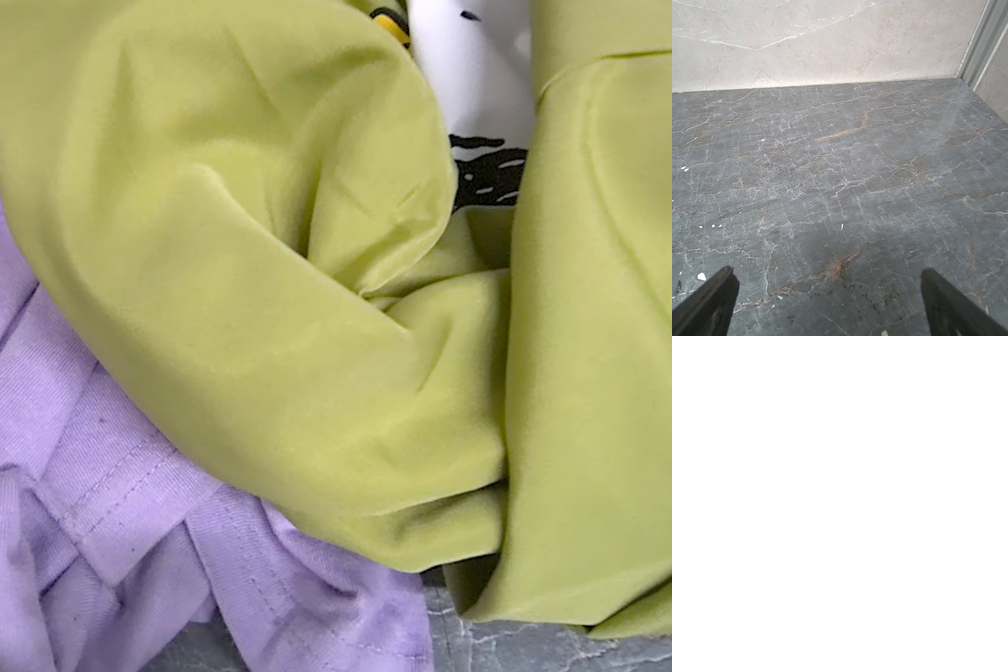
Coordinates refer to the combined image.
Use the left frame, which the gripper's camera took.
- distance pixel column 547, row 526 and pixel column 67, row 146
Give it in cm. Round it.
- Best guess: 11 centimetres.
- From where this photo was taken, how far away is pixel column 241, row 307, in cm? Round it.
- The depth is 12 centimetres.
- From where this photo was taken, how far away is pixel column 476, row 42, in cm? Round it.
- Roughly 19 centimetres.
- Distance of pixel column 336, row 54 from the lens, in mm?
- Its depth is about 140 millimetres.
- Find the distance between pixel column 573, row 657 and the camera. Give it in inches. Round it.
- Estimated at 7 inches.
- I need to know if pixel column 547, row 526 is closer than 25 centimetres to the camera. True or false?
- True
